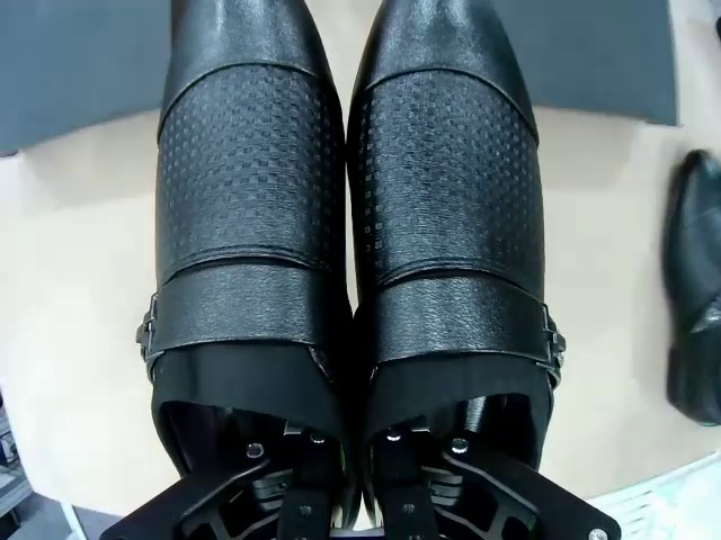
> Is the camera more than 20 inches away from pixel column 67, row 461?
Nope.
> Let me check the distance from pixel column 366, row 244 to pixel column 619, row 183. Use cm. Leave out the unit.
31.5
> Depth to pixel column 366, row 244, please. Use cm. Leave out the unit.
12.8
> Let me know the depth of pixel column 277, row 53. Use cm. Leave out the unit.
11.7
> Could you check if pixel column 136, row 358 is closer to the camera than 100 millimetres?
Nope.
